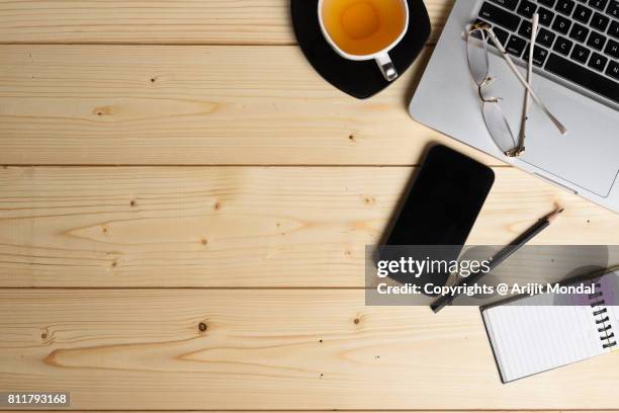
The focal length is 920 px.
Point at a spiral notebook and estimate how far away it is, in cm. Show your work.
Position in the image: (552, 329)
Edges: (492, 347), (618, 310)
Size in pixels = √((618 − 492)² + (347 − 310)²) = 131 px
Real size ≈ 12.8 cm
Depth = focal length × real size ÷ size in pixels = 920 × 12.8 ÷ 131 = 89.9 cm
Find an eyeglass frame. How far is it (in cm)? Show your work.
Position in the image: (518, 75)
Edges: (476, 22), (523, 151)
Size in pixels = √((523 − 476)² + (151 − 22)²) = 137 px
Real size ≈ 12.6 cm
Depth = focal length × real size ÷ size in pixels = 920 × 12.6 ÷ 137 = 84.6 cm
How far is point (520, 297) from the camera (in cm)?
89.3
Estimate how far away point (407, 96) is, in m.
0.89
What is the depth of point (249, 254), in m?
0.90
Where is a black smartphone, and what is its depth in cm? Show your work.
Position in the image: (442, 204)
Edges: (404, 281), (466, 156)
Size in pixels = √((466 − 404)² + (281 − 156)²) = 140 px
Real size ≈ 13.5 cm
Depth = focal length × real size ÷ size in pixels = 920 × 13.5 ÷ 140 = 88.7 cm
